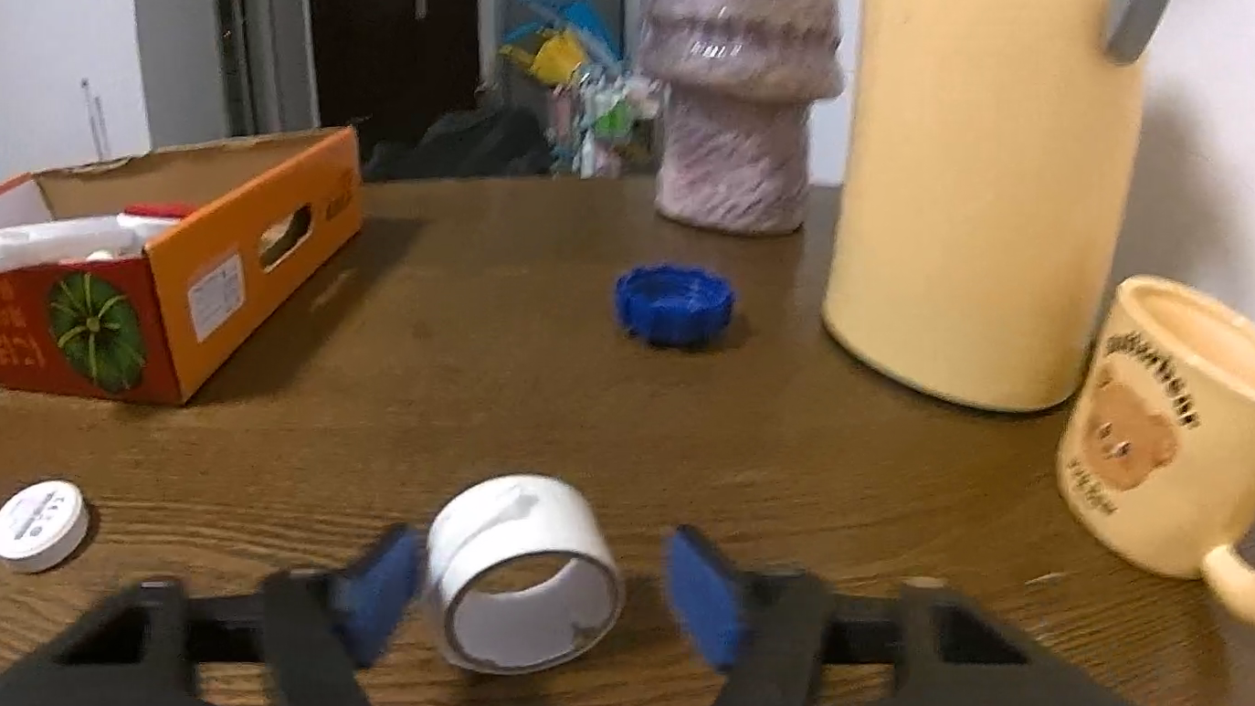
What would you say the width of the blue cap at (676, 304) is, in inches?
2.1 in
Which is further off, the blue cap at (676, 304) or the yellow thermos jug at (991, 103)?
The blue cap
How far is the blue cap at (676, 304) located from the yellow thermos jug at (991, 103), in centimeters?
16.4 cm
